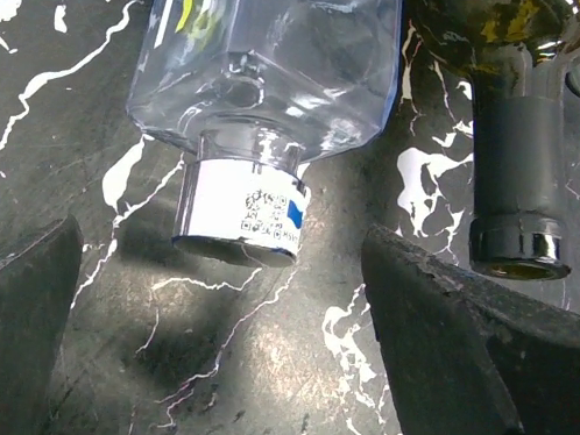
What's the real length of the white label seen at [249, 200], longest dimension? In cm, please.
Probably 2.9 centimetres.

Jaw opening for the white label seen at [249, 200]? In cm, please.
Close to 1.9 centimetres.

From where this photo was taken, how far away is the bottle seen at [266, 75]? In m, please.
Its depth is about 0.122 metres.

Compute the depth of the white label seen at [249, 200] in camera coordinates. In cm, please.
The camera is 12.3 centimetres from the white label seen at [249, 200].

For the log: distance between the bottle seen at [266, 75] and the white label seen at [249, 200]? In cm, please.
3.1 centimetres

